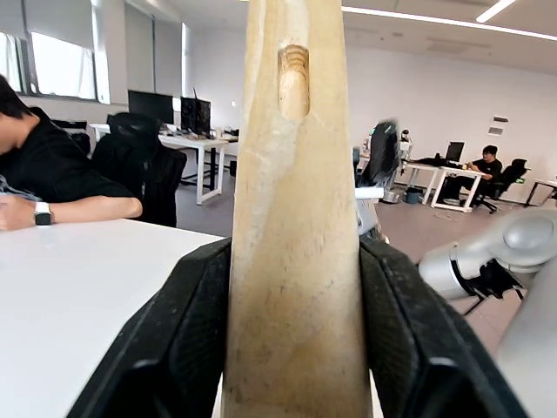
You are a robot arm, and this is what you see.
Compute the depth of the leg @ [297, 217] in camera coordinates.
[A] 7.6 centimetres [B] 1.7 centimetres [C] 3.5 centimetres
[A] 7.6 centimetres
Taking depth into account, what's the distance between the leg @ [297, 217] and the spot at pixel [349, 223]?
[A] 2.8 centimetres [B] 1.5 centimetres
[B] 1.5 centimetres
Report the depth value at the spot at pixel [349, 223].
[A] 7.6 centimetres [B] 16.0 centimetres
[A] 7.6 centimetres
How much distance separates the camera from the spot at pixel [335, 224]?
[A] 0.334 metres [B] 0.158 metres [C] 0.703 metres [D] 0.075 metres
[D] 0.075 metres
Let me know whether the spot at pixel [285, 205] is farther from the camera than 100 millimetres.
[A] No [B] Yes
[A] No
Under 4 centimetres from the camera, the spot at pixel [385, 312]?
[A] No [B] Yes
[A] No
